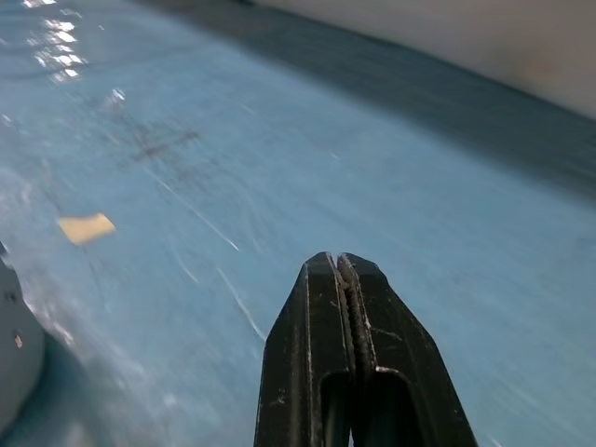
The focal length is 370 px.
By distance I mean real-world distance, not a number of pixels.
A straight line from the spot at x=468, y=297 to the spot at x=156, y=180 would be 21.2 cm long.
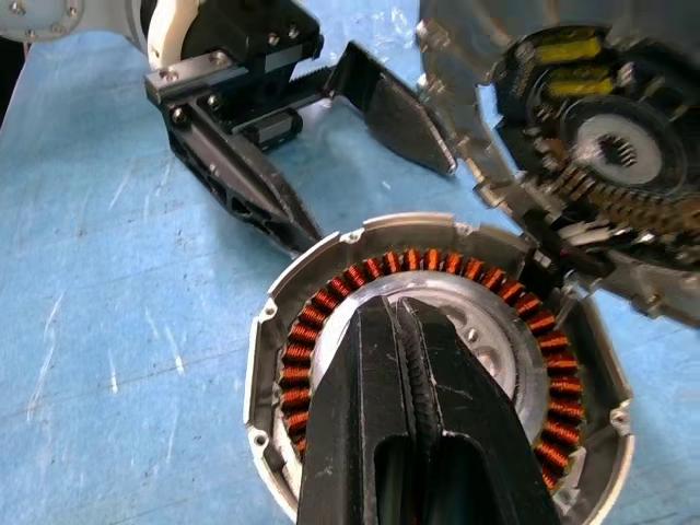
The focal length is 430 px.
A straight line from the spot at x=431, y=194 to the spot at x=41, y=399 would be 15.8 cm long.
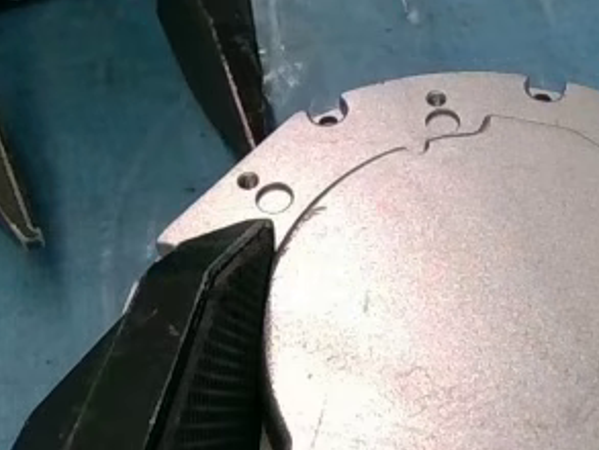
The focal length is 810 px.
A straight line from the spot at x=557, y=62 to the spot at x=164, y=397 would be 13.4 cm long.
